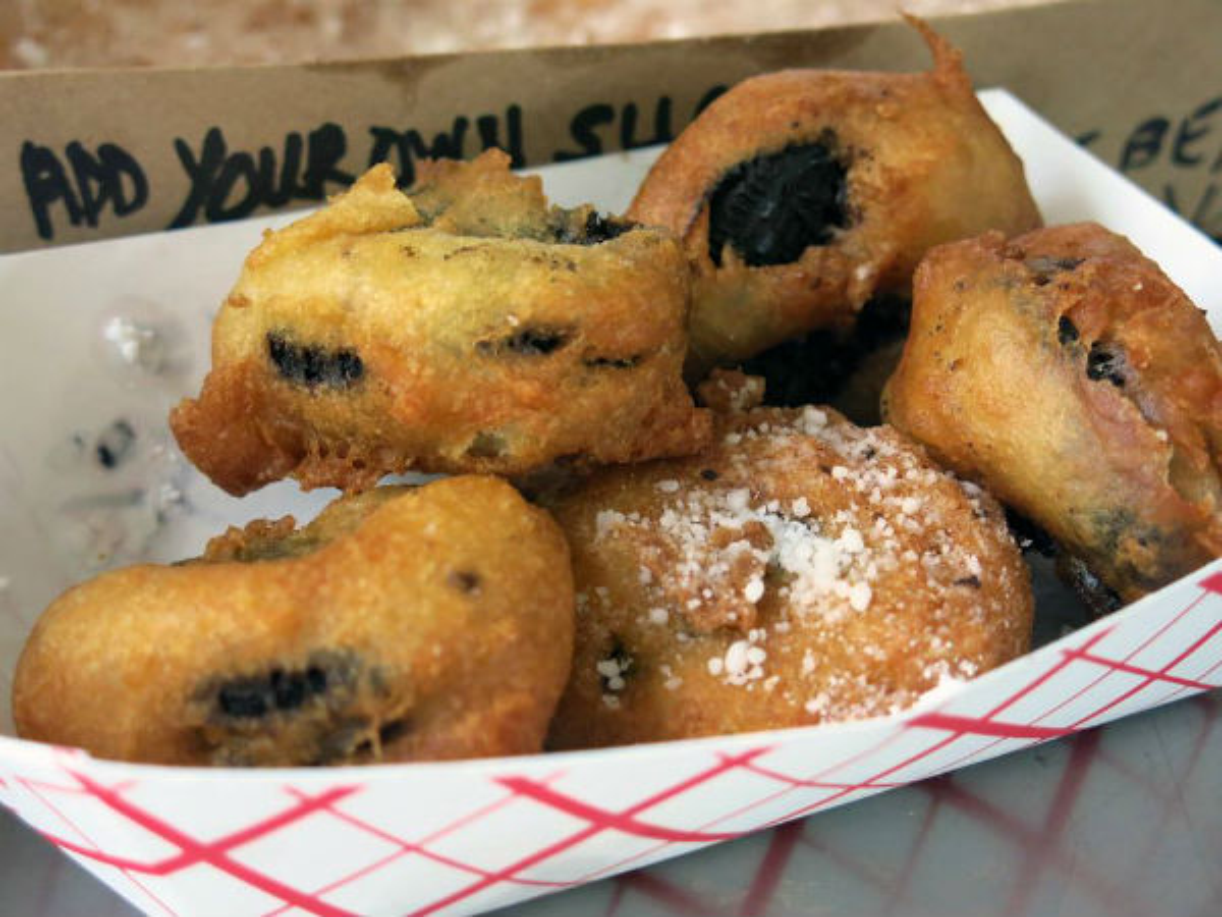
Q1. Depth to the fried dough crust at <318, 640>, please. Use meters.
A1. 0.202 meters

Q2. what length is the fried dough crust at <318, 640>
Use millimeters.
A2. 61 millimeters

